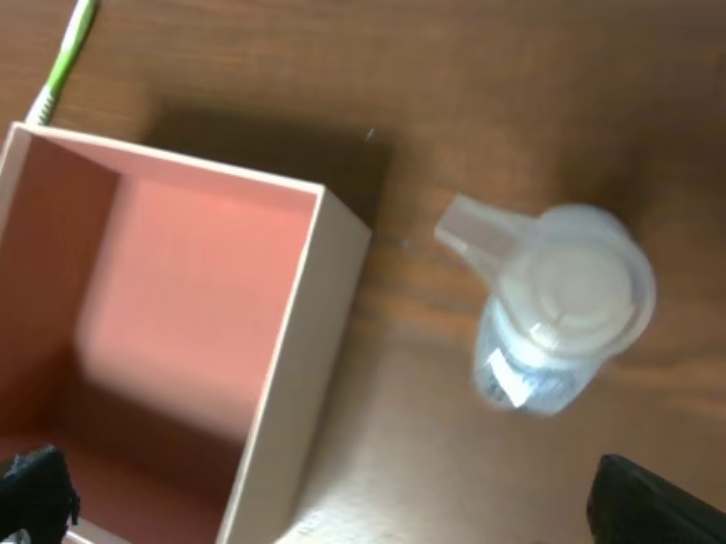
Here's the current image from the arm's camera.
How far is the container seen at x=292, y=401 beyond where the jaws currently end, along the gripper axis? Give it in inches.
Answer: 6.0
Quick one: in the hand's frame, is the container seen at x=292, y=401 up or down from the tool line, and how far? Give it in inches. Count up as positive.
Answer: -3.5
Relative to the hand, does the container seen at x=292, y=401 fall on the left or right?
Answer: left
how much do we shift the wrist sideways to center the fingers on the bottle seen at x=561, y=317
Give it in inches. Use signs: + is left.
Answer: -2.8
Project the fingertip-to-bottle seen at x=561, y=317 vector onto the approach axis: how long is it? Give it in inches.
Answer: 2.9
